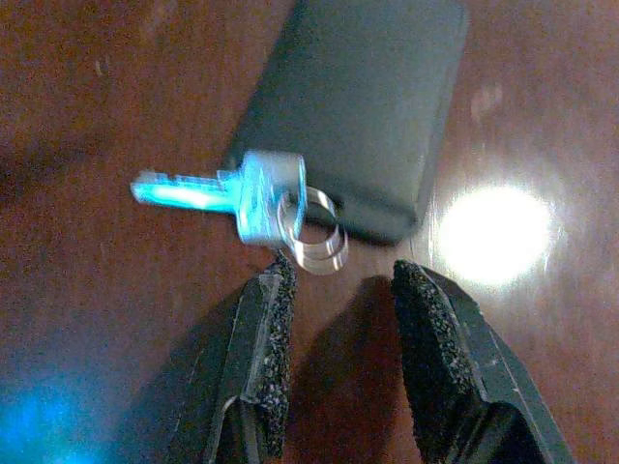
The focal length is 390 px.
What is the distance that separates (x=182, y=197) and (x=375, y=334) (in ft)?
0.22

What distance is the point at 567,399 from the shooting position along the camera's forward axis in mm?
105

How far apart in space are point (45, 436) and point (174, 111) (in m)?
0.10

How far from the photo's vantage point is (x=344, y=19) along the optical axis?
13.2 centimetres

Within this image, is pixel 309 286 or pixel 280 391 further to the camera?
pixel 309 286

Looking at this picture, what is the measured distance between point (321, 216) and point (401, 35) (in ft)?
0.23

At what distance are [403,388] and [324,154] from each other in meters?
0.07

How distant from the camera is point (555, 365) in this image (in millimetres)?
109

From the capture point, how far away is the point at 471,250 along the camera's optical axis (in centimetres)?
11.9

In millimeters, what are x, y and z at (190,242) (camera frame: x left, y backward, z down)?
(35, -113, 4)

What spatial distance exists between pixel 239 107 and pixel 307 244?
0.165 ft

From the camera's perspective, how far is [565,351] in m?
0.11

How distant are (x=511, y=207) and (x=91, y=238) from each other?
0.422 feet

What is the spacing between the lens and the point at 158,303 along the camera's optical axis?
107mm

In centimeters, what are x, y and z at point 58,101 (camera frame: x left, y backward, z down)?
(8.2, -12.6, -4.2)

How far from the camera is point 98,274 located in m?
0.11

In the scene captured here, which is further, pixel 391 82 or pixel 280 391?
pixel 391 82

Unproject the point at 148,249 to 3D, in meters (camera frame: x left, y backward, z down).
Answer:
(0.047, -0.112, 0.006)

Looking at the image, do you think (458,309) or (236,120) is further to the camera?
(236,120)

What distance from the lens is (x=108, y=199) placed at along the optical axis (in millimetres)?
116

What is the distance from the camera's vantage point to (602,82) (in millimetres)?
142
